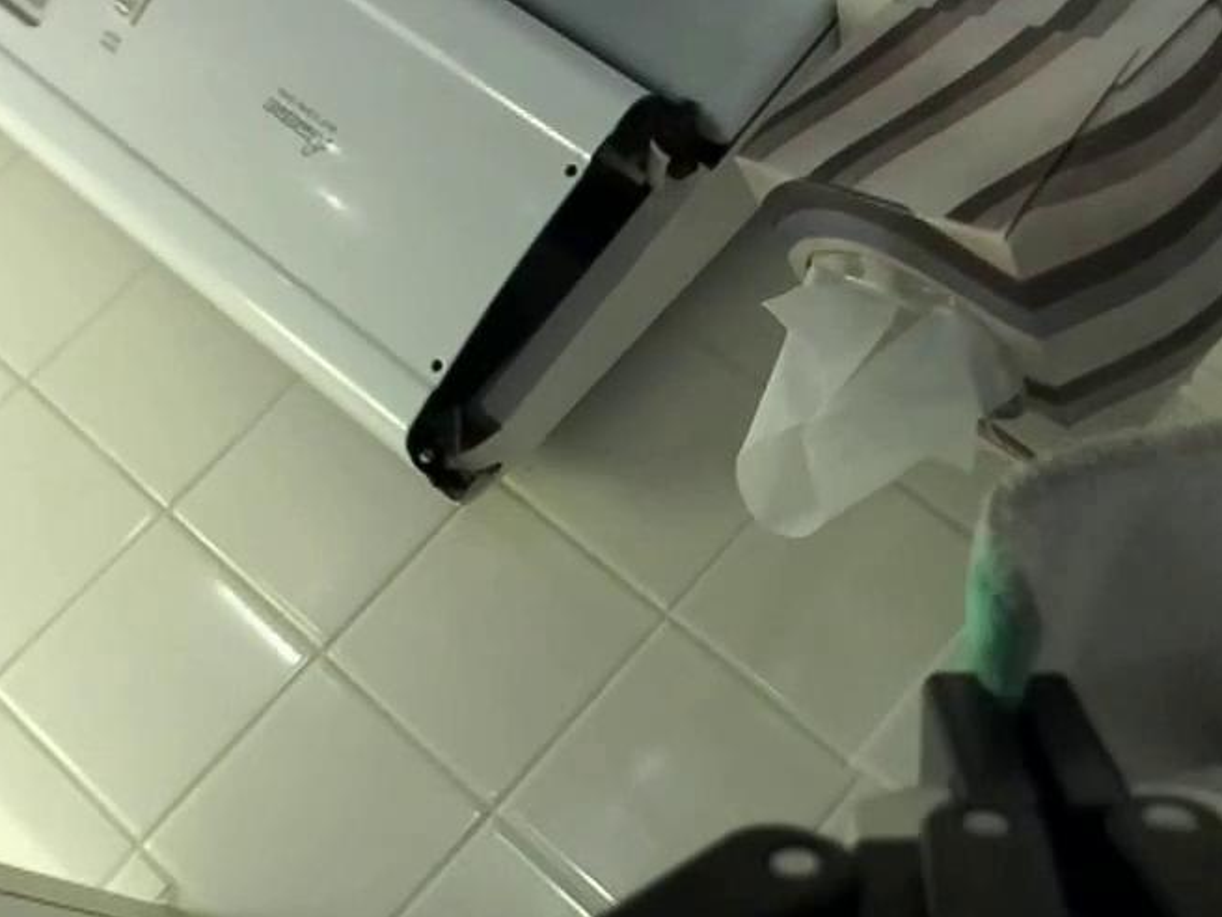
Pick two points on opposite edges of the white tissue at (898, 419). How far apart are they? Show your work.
Actual span ≈ 6.3 cm
Opposite edges: (765, 395), (975, 434)
Apparent span = √((975 − 765)² + (434 − 395)²) = 214 px
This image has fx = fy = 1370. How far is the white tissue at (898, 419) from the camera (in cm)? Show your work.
Depth = focal length × actual span ÷ apparent span = 1370 × 6.3 ÷ 214 = 40.3 cm
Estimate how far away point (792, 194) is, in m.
0.417
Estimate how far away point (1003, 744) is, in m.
0.145
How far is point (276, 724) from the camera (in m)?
0.604
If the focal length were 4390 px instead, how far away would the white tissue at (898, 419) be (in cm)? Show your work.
Depth = focal length × actual span ÷ apparent span = 4390 × 6.3 ÷ 214 = 129.2 cm
